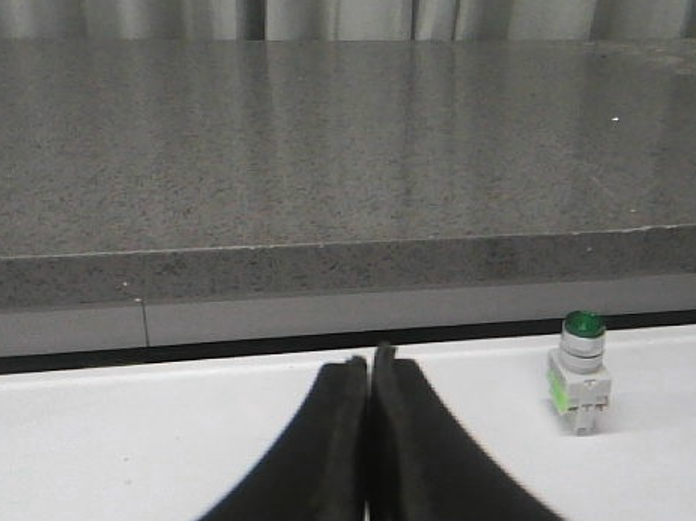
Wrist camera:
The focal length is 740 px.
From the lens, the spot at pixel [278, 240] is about 0.524 m away.
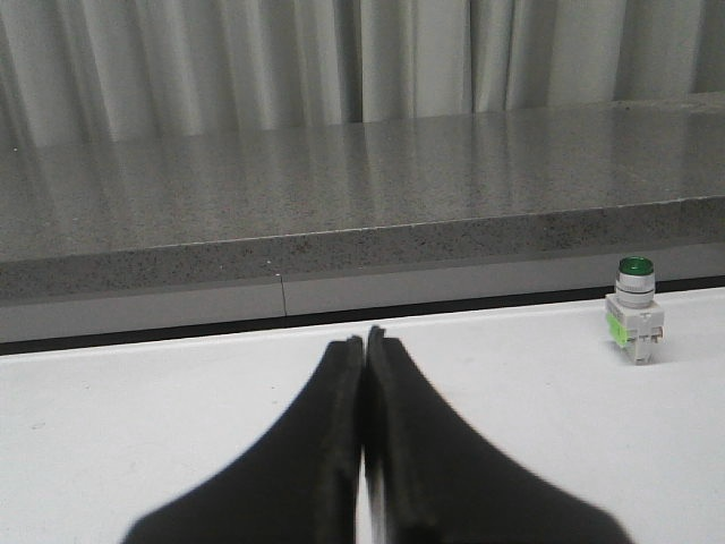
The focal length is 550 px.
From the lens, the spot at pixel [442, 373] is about 0.453 m away.
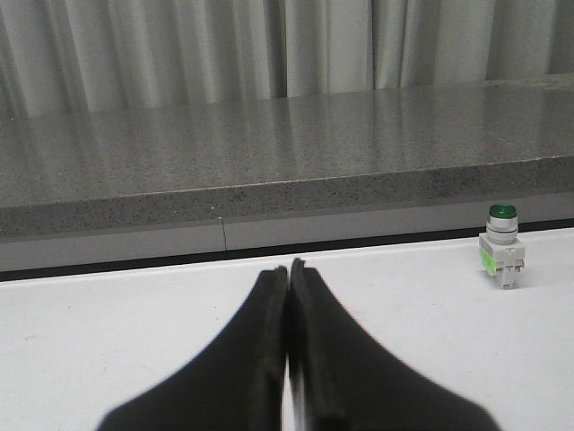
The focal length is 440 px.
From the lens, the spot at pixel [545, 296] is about 0.426 m away.
